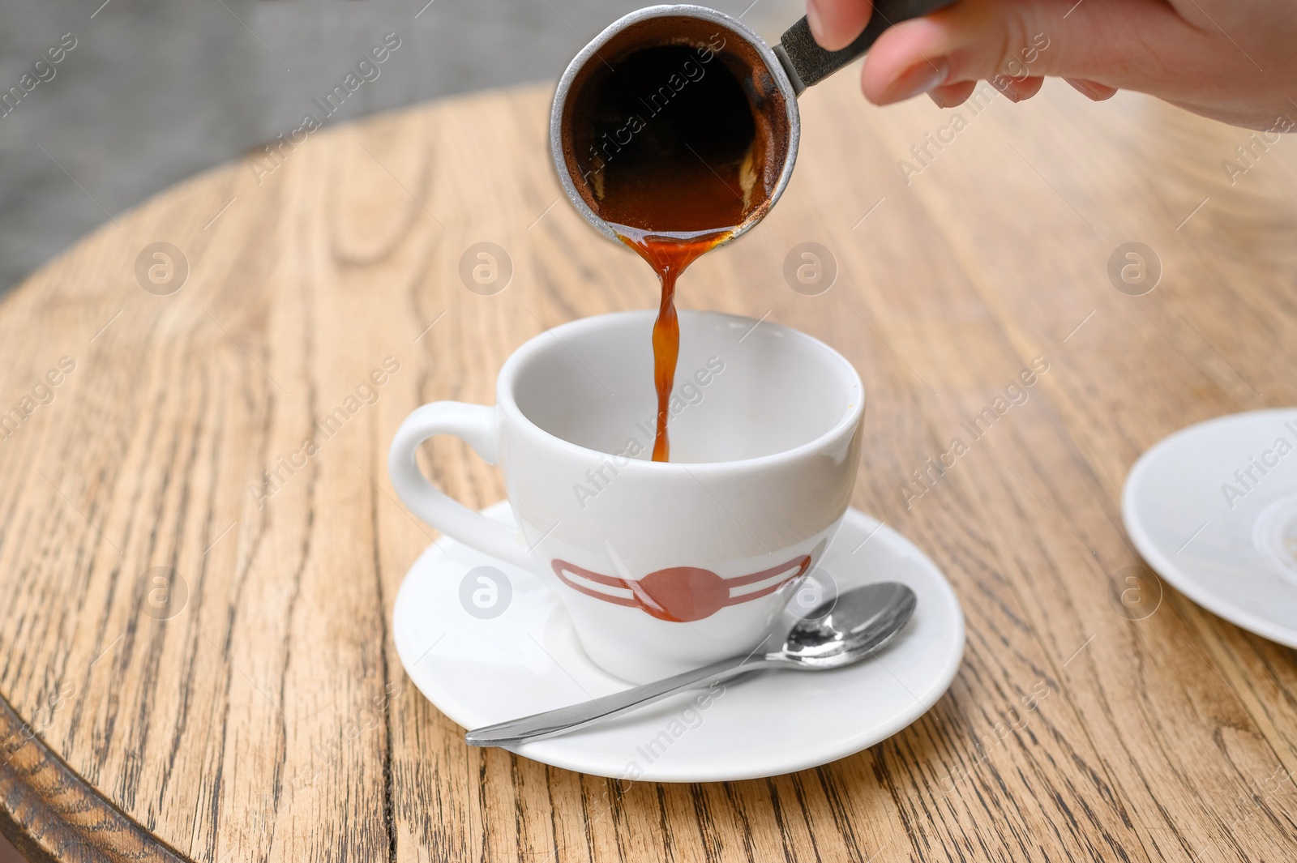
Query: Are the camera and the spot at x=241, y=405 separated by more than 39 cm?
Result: yes
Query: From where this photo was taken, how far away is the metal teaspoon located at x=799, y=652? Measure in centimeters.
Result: 41.1 cm
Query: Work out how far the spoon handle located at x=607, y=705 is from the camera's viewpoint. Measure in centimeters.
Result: 38.8 cm
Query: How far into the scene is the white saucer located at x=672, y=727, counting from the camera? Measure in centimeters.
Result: 38.8 cm
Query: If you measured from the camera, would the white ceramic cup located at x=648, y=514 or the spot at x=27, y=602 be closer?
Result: the white ceramic cup located at x=648, y=514
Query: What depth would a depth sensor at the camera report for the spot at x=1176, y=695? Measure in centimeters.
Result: 40.8 cm
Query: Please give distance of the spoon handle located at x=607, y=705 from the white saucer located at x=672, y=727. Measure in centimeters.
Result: 1.7 cm
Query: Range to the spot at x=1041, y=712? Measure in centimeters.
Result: 40.4 cm
